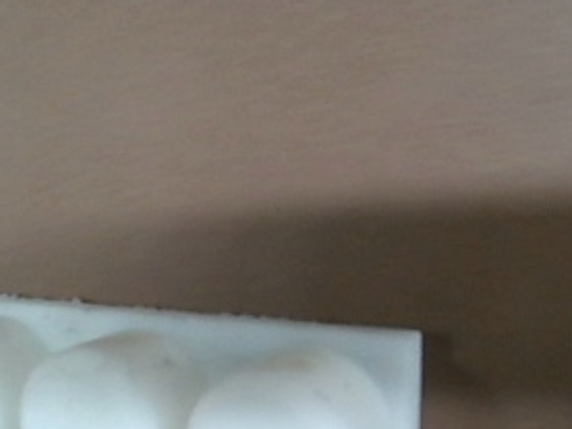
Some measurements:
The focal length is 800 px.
does the camera sit more than 20 centimetres from point column 11, row 386
(Y/N)
N
For this image, determine the depth of point column 237, row 293. No need to be exact. Write numbers in words.
Fifteen centimetres
What depth does the camera see point column 521, row 278 at? No need to be exact. Write numbers in words.
Thirteen centimetres
